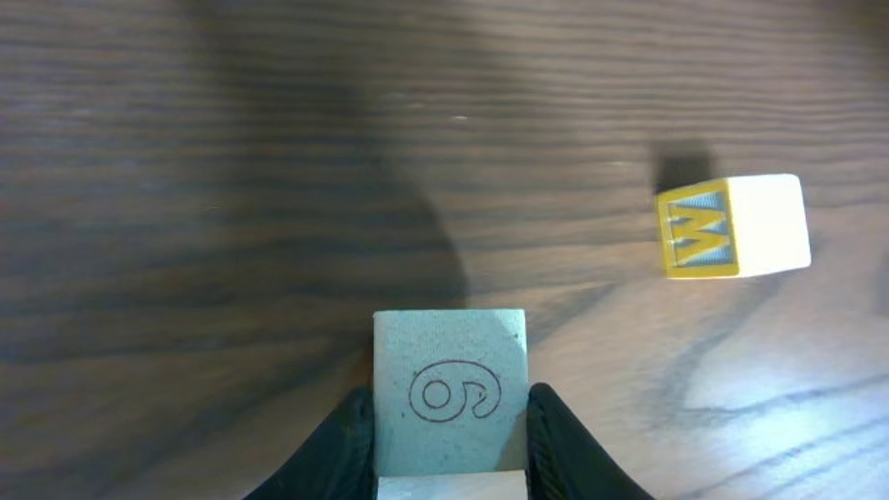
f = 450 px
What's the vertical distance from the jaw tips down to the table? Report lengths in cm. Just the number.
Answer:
2.8
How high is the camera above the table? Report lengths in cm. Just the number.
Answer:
11.9
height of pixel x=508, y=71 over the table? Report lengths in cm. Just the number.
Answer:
0.0
